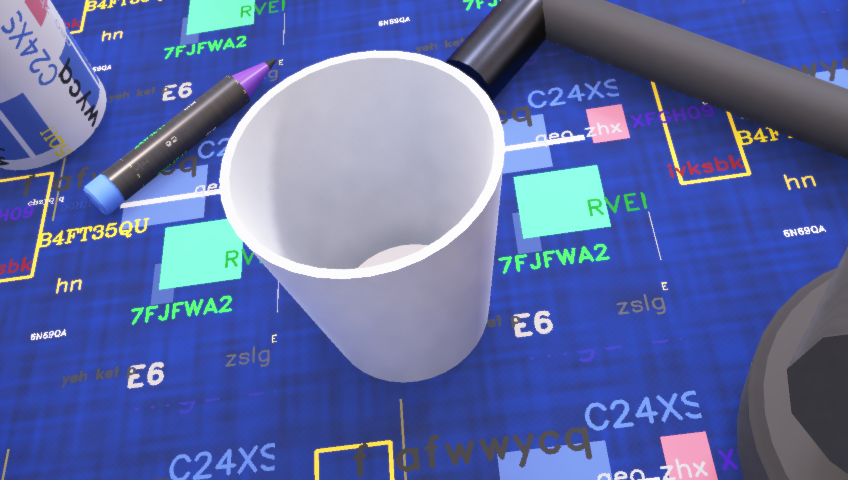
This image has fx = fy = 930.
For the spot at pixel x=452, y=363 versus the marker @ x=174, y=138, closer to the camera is the spot at pixel x=452, y=363.
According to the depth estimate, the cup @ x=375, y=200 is 352 mm from the camera.
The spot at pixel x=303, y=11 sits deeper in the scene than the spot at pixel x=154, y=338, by 95 mm.
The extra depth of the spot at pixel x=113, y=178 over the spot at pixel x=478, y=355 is 56 mm.
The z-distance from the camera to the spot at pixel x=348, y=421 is 337 mm.
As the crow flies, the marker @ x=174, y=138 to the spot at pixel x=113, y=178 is 31 mm.
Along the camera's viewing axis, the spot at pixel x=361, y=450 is 330 mm out.
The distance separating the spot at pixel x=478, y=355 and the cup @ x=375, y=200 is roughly 70 mm.
